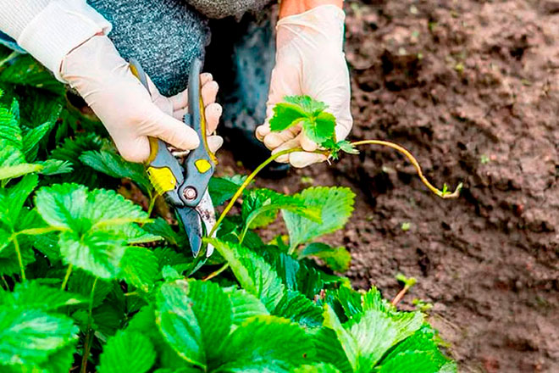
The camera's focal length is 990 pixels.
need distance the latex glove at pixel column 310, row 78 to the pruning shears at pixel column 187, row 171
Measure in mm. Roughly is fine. Roughly 191 mm.
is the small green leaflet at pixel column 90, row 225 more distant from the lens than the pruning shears No.
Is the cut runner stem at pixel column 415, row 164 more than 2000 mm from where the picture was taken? No.
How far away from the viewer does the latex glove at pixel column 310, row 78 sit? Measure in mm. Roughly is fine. Roughly 1101 mm.
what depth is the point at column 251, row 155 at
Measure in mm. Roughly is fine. Roughly 1340 mm.
